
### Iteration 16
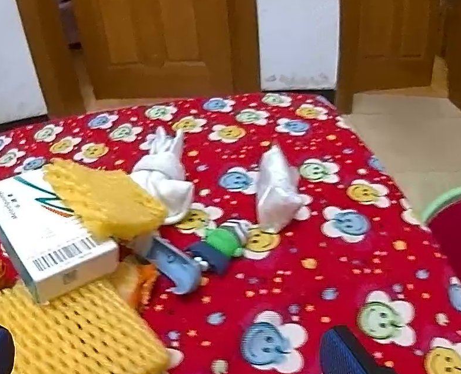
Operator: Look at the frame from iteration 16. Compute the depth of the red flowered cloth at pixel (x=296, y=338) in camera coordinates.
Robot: 0.19 m

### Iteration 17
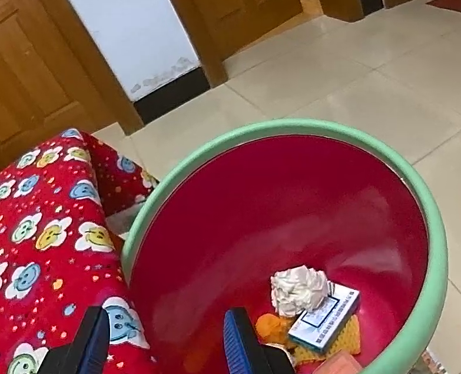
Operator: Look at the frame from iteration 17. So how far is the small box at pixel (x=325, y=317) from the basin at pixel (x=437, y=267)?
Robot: 0.25 m

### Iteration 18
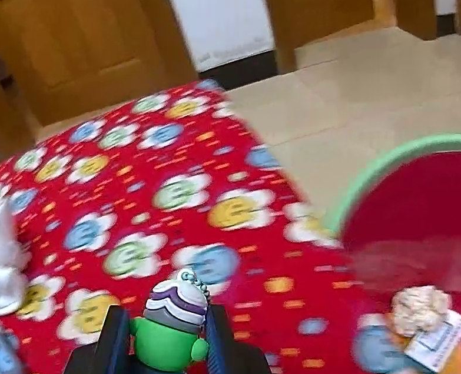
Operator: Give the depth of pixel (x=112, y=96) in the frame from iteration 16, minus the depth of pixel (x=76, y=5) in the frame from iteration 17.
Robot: 0.66 m
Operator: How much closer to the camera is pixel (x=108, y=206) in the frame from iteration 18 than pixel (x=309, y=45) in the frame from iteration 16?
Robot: 1.20 m
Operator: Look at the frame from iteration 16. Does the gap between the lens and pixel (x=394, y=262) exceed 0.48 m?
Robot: No
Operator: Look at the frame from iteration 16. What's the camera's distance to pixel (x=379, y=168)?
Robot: 0.33 m
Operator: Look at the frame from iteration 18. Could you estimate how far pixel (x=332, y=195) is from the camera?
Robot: 0.99 m
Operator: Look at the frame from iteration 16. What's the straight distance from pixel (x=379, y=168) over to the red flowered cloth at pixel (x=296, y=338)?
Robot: 0.20 m
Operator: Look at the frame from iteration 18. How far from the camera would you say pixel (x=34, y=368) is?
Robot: 0.17 m
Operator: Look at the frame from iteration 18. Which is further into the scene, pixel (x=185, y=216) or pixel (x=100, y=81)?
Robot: Pixel (x=100, y=81)
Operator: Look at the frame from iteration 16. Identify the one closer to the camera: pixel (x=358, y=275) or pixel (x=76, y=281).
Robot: Pixel (x=76, y=281)
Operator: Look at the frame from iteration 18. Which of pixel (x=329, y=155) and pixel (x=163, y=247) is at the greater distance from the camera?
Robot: Pixel (x=329, y=155)
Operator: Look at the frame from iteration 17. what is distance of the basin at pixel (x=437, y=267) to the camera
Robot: 0.17 m
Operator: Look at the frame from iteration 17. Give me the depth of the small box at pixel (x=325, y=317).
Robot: 0.39 m
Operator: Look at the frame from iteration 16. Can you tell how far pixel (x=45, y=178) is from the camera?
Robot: 0.19 m
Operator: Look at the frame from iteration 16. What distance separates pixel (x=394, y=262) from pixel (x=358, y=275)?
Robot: 0.03 m
